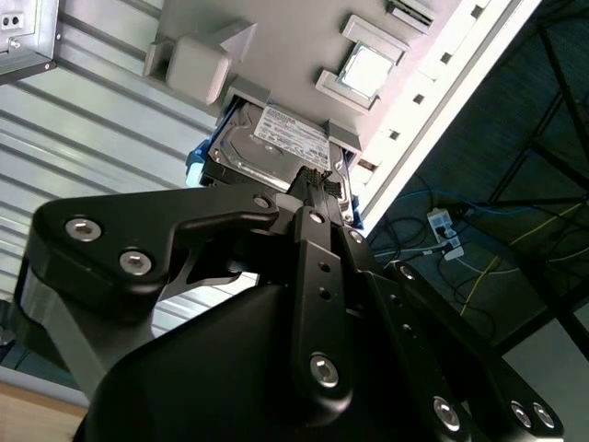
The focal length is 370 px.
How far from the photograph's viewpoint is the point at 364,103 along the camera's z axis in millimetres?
326

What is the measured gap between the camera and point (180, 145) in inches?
14.77

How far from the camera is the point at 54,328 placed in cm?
7.2

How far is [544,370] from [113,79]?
180.3 cm

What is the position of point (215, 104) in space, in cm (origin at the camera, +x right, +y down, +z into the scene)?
(-7.4, -10.9, 34.7)

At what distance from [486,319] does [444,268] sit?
376mm

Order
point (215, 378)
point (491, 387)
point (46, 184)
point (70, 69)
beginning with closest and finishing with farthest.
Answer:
point (215, 378)
point (491, 387)
point (70, 69)
point (46, 184)

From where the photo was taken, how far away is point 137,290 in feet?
0.220

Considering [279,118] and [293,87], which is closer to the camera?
[279,118]

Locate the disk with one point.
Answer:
[275, 147]

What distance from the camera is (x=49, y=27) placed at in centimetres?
31.1

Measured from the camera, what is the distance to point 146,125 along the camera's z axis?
1.196 feet

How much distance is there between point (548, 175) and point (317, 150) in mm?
1241

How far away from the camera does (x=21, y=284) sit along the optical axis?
75mm

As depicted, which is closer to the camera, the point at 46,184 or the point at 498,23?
the point at 498,23

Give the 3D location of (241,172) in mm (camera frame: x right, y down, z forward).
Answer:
(-31, -28, 218)

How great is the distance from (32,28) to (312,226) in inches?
13.35

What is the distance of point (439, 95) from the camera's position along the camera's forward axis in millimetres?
334
